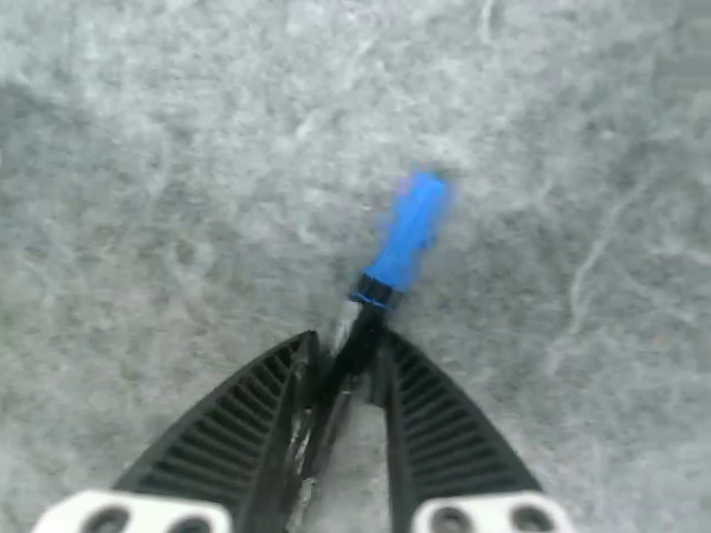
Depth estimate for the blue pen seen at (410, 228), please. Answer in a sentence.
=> The photo places the blue pen seen at (410, 228) at a depth of 12.6 cm.
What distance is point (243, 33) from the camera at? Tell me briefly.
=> The depth of point (243, 33) is 12.9 cm.
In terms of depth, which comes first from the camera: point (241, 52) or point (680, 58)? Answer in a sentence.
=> In the comparison between point (241, 52) and point (680, 58), the closer to the camera is point (680, 58).
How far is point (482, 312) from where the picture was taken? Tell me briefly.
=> The camera is separated from point (482, 312) by 12.5 cm.
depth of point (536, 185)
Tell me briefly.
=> The camera sees point (536, 185) at a depth of 11.9 cm.
